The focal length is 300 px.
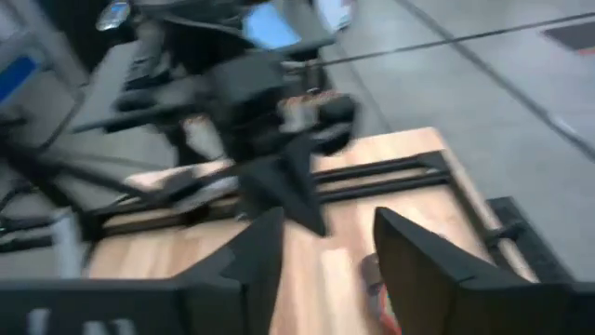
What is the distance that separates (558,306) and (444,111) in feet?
7.528

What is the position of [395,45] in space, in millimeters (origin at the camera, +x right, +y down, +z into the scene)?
(939, -1215, 2918)

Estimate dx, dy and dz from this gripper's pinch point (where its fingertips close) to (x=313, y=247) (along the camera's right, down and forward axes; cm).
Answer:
(1.5, 12.4, 43.7)

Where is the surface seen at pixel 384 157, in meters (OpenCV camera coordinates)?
(0.193, -0.026, 0.683)

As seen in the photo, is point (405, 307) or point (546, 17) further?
point (546, 17)

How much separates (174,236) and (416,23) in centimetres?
351.7

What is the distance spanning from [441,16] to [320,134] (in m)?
3.782

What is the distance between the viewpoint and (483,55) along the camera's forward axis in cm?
260.4

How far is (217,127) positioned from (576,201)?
5.953 feet

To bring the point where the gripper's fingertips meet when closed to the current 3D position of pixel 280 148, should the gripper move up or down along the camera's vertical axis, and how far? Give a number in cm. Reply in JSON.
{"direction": "up", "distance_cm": 3.7}

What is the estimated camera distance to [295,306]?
47.2cm

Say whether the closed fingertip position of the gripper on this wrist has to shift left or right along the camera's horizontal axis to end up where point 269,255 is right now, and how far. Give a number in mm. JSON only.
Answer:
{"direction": "left", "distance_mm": 19}

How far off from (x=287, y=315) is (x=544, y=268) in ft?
1.324

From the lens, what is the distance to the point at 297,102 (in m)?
0.284

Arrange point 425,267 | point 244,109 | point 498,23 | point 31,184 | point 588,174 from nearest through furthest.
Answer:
1. point 425,267
2. point 244,109
3. point 31,184
4. point 588,174
5. point 498,23

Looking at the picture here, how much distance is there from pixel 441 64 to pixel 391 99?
0.711 meters

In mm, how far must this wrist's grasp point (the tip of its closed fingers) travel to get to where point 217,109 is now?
191

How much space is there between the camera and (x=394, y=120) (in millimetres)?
2063

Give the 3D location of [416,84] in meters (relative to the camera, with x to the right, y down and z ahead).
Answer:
(0.934, -0.676, 2.373)

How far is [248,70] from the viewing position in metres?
0.247

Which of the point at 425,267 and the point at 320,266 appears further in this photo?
the point at 320,266

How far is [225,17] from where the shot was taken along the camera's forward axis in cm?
27.4

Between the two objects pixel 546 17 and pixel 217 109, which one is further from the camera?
pixel 546 17

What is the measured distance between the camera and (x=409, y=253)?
0.253 ft

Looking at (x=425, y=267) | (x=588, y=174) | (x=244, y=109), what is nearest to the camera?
(x=425, y=267)

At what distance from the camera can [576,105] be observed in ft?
6.457

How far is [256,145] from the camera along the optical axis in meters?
0.259
